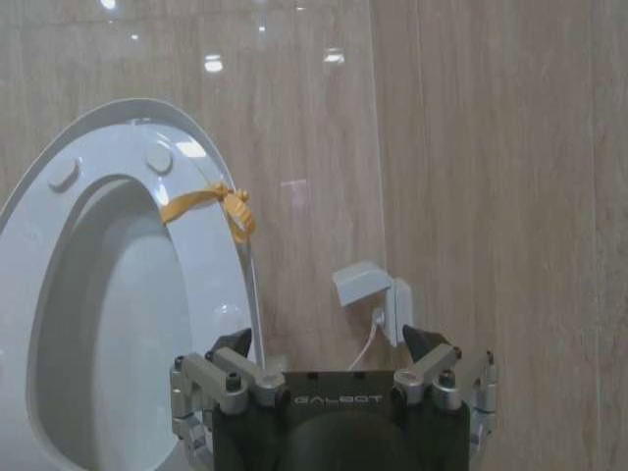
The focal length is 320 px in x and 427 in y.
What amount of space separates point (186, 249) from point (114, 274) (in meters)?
0.158

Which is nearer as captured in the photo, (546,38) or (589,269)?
(589,269)

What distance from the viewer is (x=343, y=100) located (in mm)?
763

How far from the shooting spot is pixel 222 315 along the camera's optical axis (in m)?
0.380

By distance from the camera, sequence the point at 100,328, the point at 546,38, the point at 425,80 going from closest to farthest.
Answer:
the point at 546,38 < the point at 100,328 < the point at 425,80

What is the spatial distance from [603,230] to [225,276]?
385 mm

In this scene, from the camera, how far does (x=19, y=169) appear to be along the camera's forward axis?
0.688 meters

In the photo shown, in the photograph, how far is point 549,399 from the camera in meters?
0.338

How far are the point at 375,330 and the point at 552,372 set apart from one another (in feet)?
1.363

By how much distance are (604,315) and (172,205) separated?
18.54 inches

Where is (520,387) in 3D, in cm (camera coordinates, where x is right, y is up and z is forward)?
(24.7, -13.5, 38.1)

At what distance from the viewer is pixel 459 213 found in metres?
0.493

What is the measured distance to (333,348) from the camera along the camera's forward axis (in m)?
0.737

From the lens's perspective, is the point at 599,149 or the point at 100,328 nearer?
the point at 599,149

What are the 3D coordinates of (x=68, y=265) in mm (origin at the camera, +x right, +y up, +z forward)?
(-348, -27, 437)

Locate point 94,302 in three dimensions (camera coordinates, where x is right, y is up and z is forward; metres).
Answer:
(-0.336, -0.072, 0.472)

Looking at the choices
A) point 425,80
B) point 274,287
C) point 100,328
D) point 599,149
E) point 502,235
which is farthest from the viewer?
point 274,287

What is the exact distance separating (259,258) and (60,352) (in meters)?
0.386

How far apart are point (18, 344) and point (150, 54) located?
53.4 cm

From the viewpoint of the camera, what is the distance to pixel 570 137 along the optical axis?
0.963ft

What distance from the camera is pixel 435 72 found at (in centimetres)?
54.2

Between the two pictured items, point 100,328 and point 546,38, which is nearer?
point 546,38

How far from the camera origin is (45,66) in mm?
699
